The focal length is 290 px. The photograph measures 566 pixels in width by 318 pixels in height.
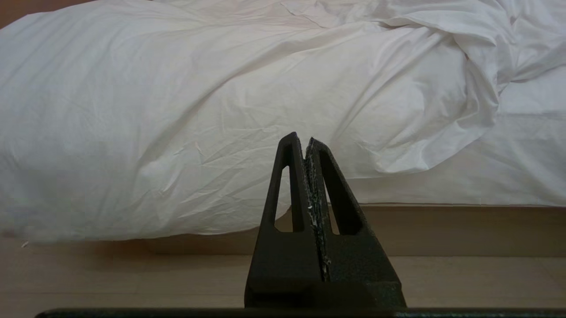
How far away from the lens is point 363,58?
0.460 metres

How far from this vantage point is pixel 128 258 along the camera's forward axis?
2.770 feet

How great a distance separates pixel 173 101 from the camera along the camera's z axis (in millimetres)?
471

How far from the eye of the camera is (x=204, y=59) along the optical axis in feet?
1.645

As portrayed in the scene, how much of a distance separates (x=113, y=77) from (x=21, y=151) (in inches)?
8.61

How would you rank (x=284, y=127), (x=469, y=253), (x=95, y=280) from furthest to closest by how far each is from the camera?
(x=469, y=253)
(x=95, y=280)
(x=284, y=127)

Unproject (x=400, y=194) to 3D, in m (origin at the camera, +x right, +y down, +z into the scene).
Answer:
(0.245, 0.072, 0.598)

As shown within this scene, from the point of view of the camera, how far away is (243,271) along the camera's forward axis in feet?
2.704

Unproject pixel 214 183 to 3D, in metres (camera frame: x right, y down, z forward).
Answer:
(-0.119, 0.040, 0.491)

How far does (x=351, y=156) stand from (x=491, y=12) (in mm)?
323

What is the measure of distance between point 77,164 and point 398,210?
71.7 cm

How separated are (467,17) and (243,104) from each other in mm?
392

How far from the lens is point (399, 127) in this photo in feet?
1.576

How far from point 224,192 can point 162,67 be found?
0.249m

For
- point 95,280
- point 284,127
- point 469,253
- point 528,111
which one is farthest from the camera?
point 469,253

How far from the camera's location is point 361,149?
1.601 feet

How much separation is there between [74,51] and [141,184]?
304mm

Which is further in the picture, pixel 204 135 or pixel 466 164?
pixel 466 164

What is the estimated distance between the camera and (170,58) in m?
0.515

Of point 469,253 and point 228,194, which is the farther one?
point 469,253

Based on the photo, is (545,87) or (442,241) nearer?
(545,87)

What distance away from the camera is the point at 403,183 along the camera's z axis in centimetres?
58.4

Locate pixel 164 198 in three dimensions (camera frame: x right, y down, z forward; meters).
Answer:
(-0.214, 0.069, 0.512)
